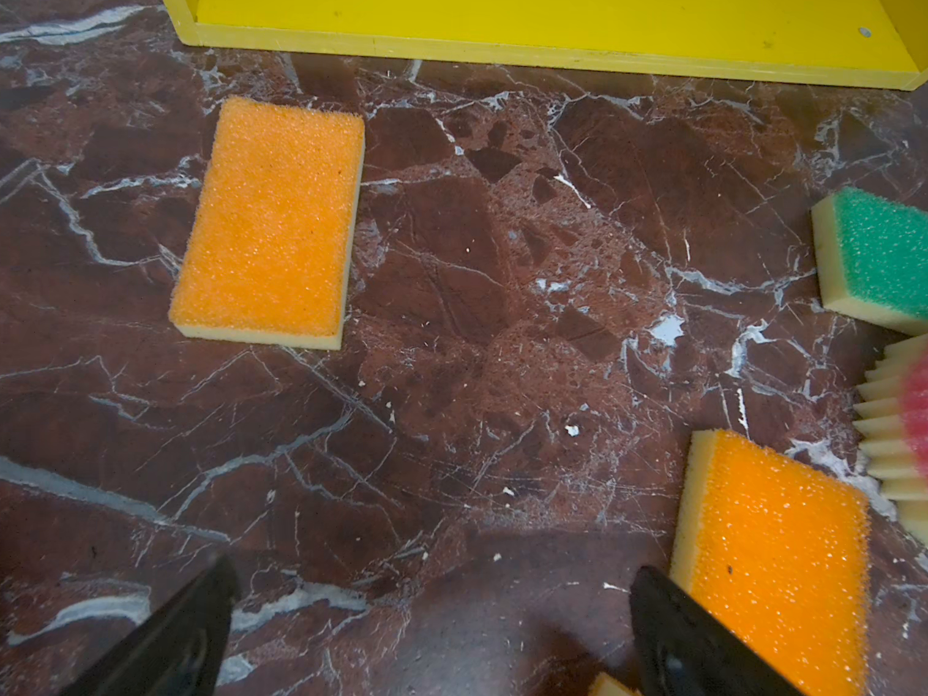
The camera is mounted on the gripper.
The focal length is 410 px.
### Set the gripper width for the orange rectangular sponge at (266,262): how wide is it, in inches? Number only.
2.7

### How long is the orange rectangular sponge at (266,262), in inches? Number only.
4.6

